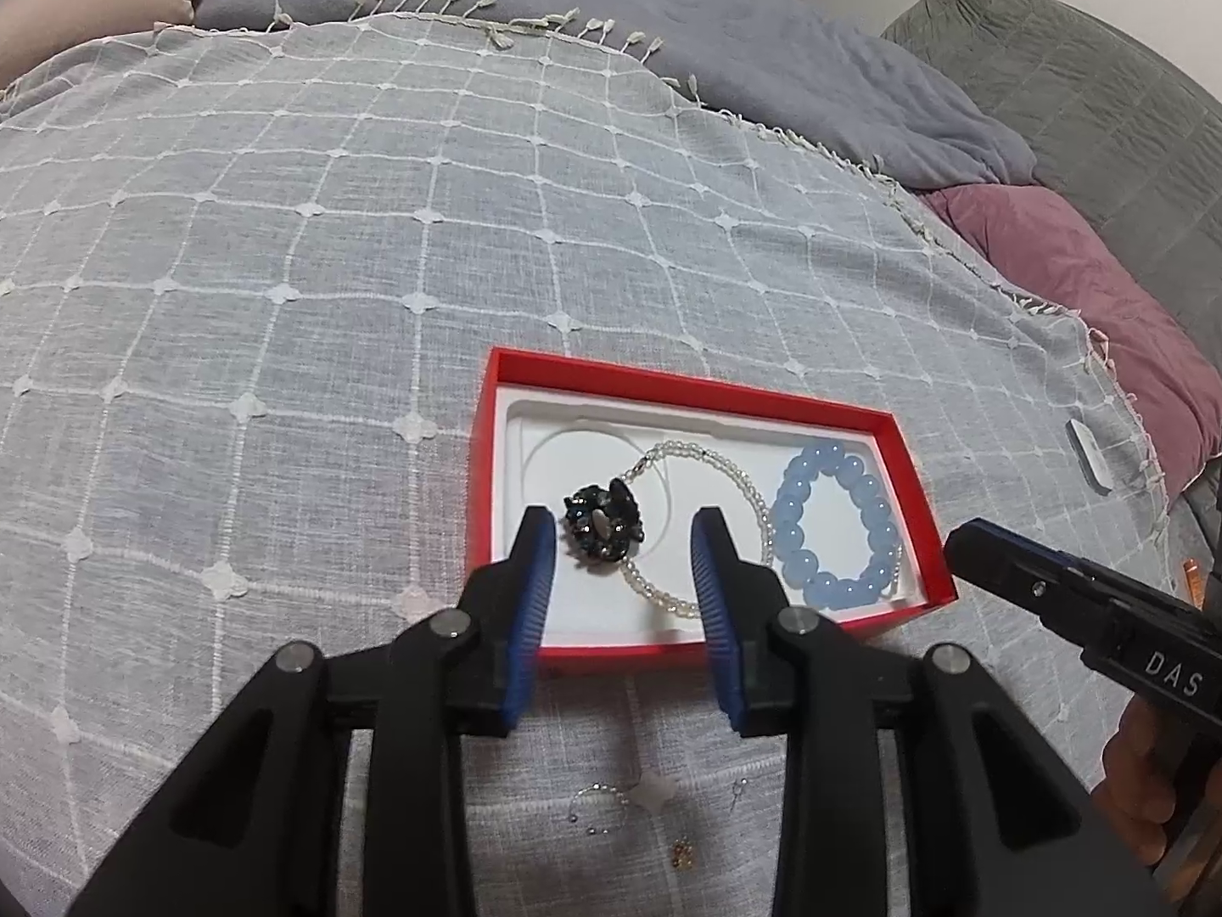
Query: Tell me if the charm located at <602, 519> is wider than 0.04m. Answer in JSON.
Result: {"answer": false}
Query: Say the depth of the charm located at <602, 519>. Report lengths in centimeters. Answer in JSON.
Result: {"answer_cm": 14.8}
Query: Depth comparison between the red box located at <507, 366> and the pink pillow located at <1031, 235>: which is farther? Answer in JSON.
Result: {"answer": "pink pillow"}
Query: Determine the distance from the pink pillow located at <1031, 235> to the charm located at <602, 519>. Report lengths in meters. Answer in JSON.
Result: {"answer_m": 0.863}
